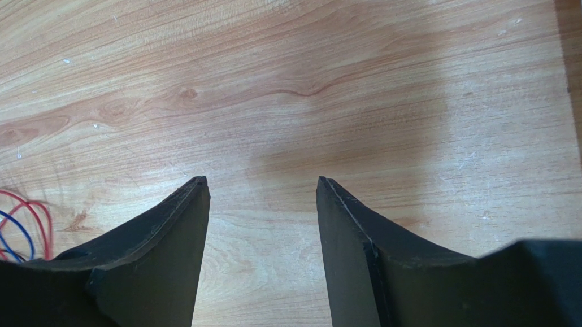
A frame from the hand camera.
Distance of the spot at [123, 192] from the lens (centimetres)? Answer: 19.7 cm
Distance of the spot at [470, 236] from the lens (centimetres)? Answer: 15.0 cm
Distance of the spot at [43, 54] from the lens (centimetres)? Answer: 19.7 cm
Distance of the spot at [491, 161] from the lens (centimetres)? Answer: 14.3 cm
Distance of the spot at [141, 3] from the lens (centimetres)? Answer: 17.3 cm
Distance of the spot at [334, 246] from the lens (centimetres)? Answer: 11.3 cm
